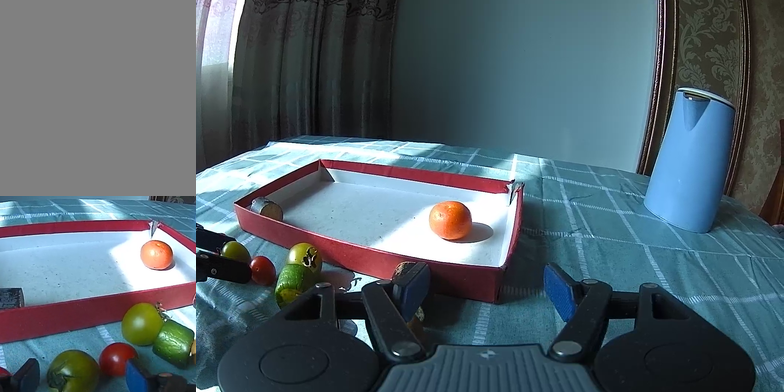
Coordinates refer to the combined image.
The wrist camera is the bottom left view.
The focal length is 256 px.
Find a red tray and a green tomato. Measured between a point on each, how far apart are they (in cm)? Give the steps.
Red tray: at (56, 318), depth ≈ 19.6 cm
Green tomato: at (73, 376), depth ≈ 14.6 cm
Offset across the image ≈ 3.5 cm
Depth offset = 19.6 - 14.6 = 5.0 cm
Distance = √(offset across the image² + depth offset²) = √(3.5² + 5.0²) = 6.1 cm
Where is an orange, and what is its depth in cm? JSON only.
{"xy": [156, 254], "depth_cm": 31.4}
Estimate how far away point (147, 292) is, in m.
0.22
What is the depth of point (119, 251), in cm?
36.5
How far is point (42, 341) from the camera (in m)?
0.20
